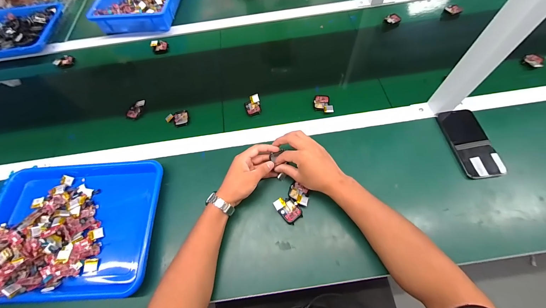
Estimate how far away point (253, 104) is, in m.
0.569
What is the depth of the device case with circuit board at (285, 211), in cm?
46.0
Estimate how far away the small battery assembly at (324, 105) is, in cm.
57.0
